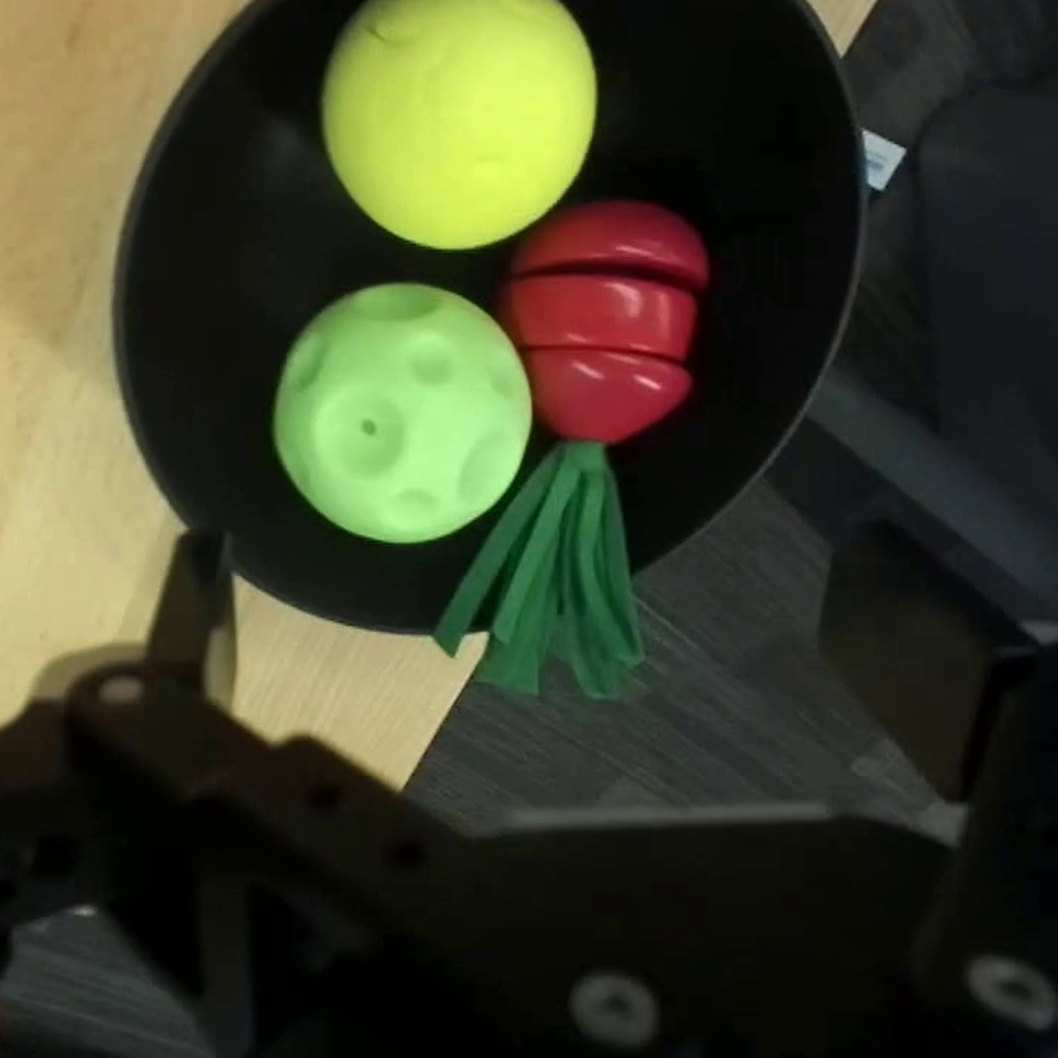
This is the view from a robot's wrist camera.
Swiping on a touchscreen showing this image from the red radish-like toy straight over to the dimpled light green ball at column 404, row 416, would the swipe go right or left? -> Left
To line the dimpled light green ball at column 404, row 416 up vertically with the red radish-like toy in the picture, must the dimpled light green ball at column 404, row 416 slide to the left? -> No
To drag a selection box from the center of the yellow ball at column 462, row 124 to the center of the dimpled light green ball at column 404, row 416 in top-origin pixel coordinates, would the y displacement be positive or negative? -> Positive
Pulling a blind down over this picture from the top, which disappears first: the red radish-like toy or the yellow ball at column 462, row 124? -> The yellow ball
